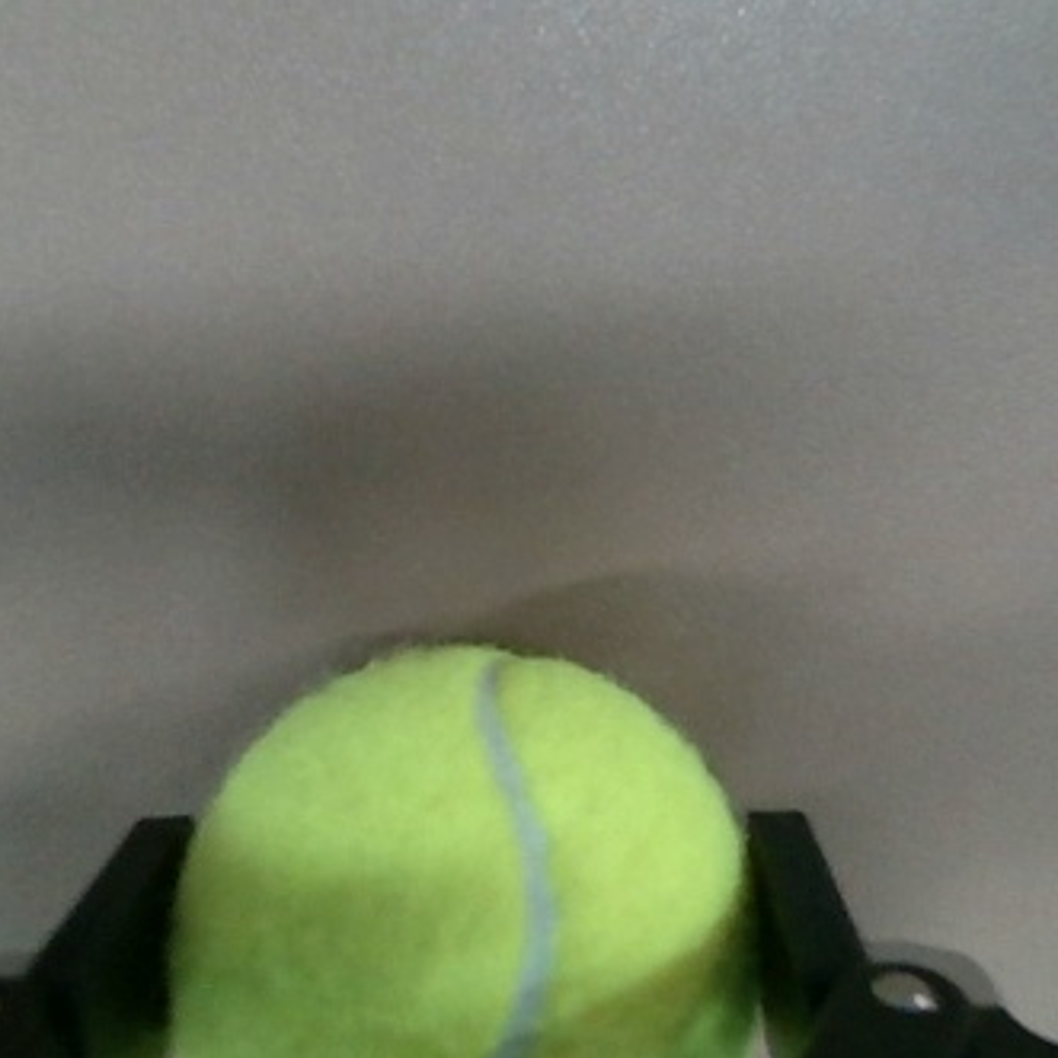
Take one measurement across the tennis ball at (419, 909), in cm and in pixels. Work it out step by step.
Physical span ≈ 6.1 cm
Endpoints: (177, 909), (746, 909)
Apparent span = 746 - 177 = 569 px
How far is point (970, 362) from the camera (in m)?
0.158
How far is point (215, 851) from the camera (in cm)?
13.3
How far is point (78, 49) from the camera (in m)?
0.148
